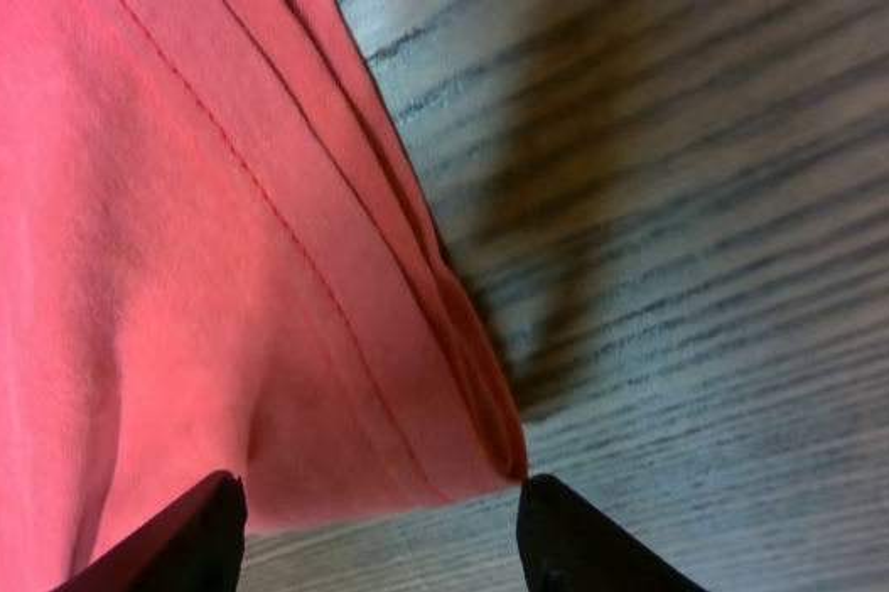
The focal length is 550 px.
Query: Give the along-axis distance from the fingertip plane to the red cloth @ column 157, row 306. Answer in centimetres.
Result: Along where the gripper points, the separation between its tips and the red cloth @ column 157, row 306 is 2.2 centimetres.
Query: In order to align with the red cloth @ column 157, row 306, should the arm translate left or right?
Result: The red cloth @ column 157, row 306 lies to the gripper's left.
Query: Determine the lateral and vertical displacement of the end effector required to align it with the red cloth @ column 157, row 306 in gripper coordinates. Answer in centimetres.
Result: The alignment correction needed for the red cloth @ column 157, row 306 in the end effector's frame is 4.2 centimetres left and 2.7 centimetres up.
